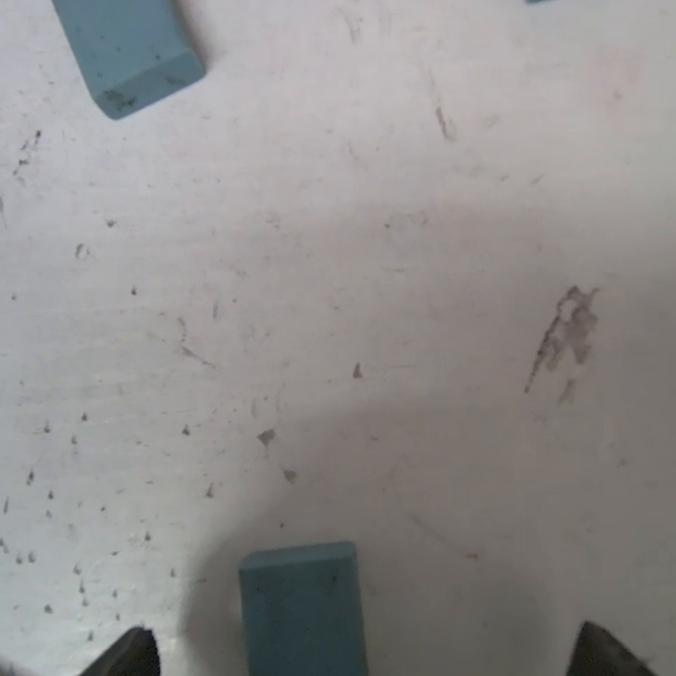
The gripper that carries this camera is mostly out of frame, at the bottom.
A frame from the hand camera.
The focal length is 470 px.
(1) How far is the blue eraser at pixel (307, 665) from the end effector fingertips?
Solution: 13 mm
